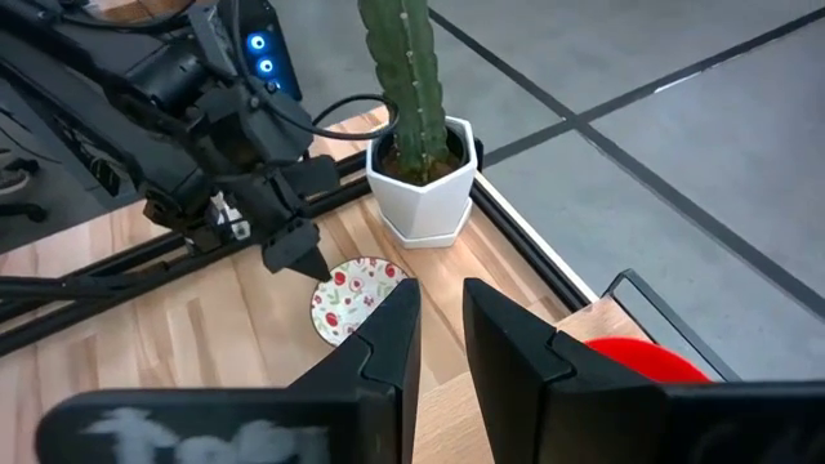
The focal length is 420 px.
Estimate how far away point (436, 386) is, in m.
0.470
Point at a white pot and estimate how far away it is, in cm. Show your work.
Location: (426, 212)
Opposite edges: (379, 203), (475, 173)
Span in the image = √((475 − 379)² + (203 − 173)²) = 101 px
True span ≈ 12.5 cm
Distance = focal length × true span / span in the image = 420 × 12.5 / 101 = 52.0 cm
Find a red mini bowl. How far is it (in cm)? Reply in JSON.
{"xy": [658, 362], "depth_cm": 27.6}
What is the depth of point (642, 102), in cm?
209.9
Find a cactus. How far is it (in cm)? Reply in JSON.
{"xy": [396, 19], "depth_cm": 37.8}
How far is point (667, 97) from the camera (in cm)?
211.3
